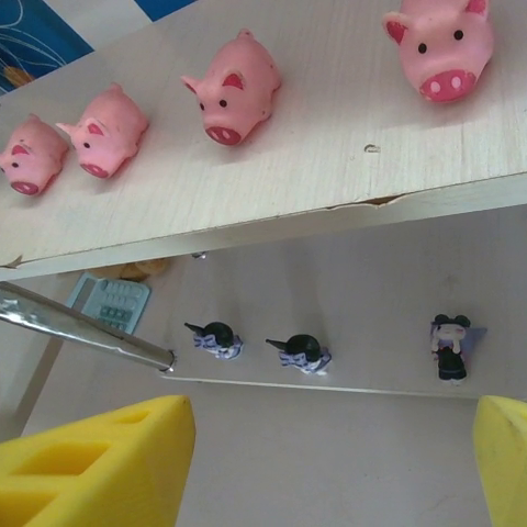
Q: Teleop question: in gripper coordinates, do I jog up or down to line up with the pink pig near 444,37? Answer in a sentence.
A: To aim directly at the pink pig near 444,37, the end effector must shift, in its own frame, up.
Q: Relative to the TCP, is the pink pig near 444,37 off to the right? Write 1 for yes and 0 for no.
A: 1
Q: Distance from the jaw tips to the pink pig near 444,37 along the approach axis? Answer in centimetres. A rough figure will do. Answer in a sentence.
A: The forward offset of the pink pig near 444,37 from the gripper's fingertips along the approach axis is 8 cm.
